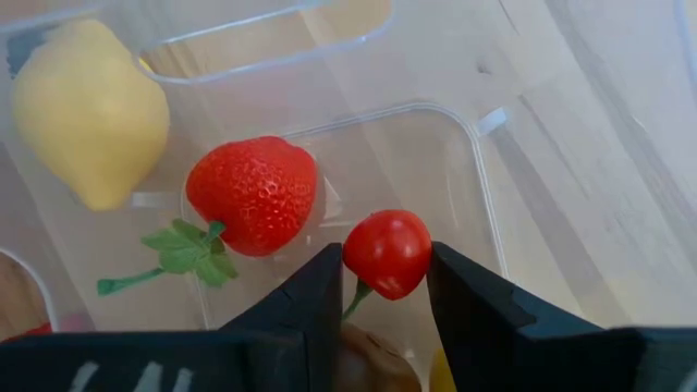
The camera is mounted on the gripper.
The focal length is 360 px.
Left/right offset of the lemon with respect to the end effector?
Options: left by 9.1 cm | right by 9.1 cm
left by 9.1 cm

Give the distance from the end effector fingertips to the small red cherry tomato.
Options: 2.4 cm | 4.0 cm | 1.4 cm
1.4 cm

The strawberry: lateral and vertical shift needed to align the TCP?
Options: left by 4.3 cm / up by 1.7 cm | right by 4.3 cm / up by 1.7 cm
left by 4.3 cm / up by 1.7 cm

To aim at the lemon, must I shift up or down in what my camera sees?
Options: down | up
up

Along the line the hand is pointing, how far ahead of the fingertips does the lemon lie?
1.3 cm

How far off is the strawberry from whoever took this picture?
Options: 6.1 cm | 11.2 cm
11.2 cm

